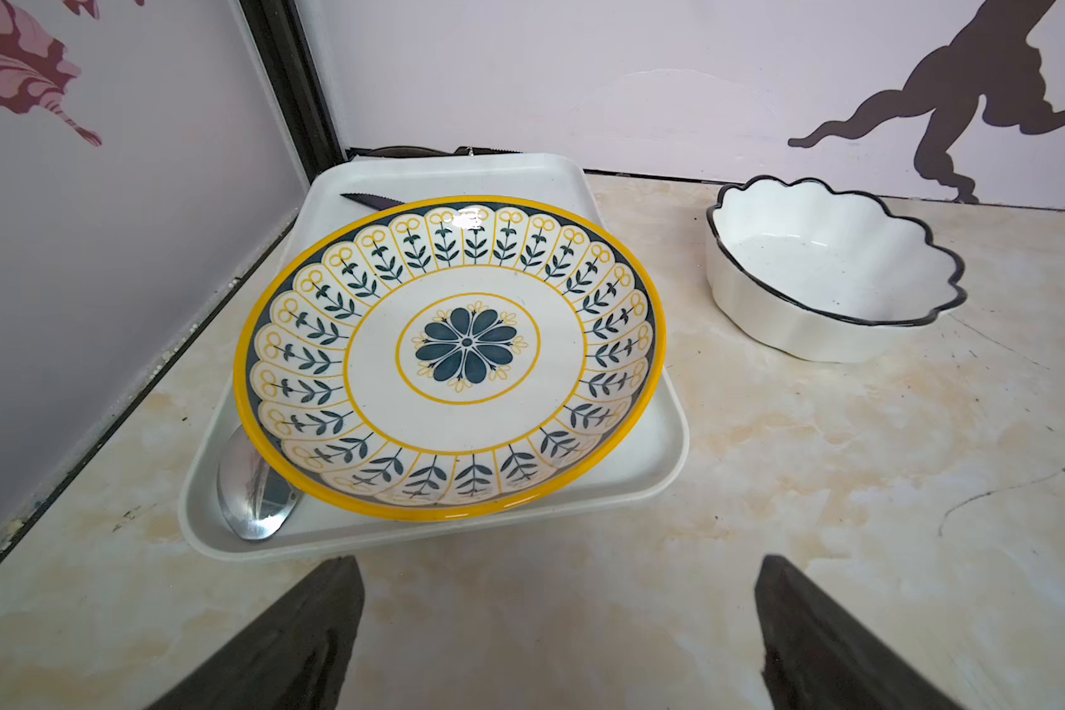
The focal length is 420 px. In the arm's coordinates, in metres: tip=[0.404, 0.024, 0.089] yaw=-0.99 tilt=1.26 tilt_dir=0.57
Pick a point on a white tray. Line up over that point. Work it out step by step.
White tray: at (642, 465)
Going straight down, the gripper lands at: (541, 661)
Error right in the image ≈ 0.044 m
Error up in the image ≈ 0.067 m
Image right, in the arm's axes = (cos(yaw), sin(yaw)) = (cos(-0.99), sin(-0.99)) = (0.549, -0.836)
Image up, in the arm's axes = (-sin(yaw), cos(yaw)) = (0.836, 0.549)
Move = error right × image right + error up × image up = 0.044 × (0.549, -0.836) + 0.067 × (0.836, 0.549) = (0.080, 0.000) m
New position = tip + move = (0.404, 0.024) + (0.080, 0.000) = (0.484, 0.024) m
Length of the move = √(0.080² + 0.000²) = 0.080 m
Lined up already (within 0.02 m)? 0.080 ≥ 0.02, so no
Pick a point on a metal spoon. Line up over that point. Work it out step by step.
Metal spoon: at (257, 496)
Going straight down, the gripper lands at: (541, 661)
Error right in the image ≈ -0.120 m
Error up in the image ≈ 0.052 m
Image right, in the arm's axes = (cos(yaw), sin(yaw)) = (cos(-0.99), sin(-0.99)) = (0.549, -0.836)
Image up, in the arm's axes = (-sin(yaw), cos(yaw)) = (0.836, 0.549)
Move = error right × image right + error up × image up = -0.120 × (0.549, -0.836) + 0.052 × (0.836, 0.549) = (-0.022, 0.129) m
New position = tip + move = (0.404, 0.024) + (-0.022, 0.129) = (0.382, 0.153) m
Length of the move = √((-0.022)² + 0.129²) = 0.131 m
Lined up already (within 0.02 m)? 0.131 ≥ 0.02, so no
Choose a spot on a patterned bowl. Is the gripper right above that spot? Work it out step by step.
Patterned bowl: at (449, 363)
Going straight down, the gripper lands at: (541, 661)
Error right in the image ≈ -0.050 m
Error up in the image ≈ 0.121 m
Image right, in the arm's axes = (cos(yaw), sin(yaw)) = (cos(-0.99), sin(-0.99)) = (0.549, -0.836)
Image up, in the arm's axes = (-sin(yaw), cos(yaw)) = (0.836, 0.549)
Move = error right × image right + error up × image up = -0.050 × (0.549, -0.836) + 0.121 × (0.836, 0.549) = (0.074, 0.108) m
New position = tip + move = (0.404, 0.024) + (0.074, 0.108) = (0.478, 0.132) m
Length of the move = √(0.074² + 0.108²) = 0.131 m
Lined up (within 0.02 m)? 0.131 ≥ 0.02, so no
